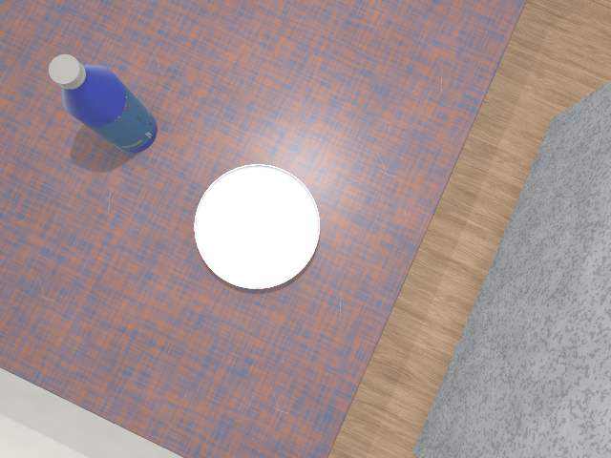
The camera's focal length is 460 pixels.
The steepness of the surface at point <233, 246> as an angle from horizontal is 0 deg.
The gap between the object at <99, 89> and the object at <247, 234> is 10.3cm.
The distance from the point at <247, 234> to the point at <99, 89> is 24.2cm.
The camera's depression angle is 84 deg.
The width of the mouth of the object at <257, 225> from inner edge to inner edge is 16.0cm.
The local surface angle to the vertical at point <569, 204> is 0 deg.
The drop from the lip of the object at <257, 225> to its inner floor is 1.3cm.
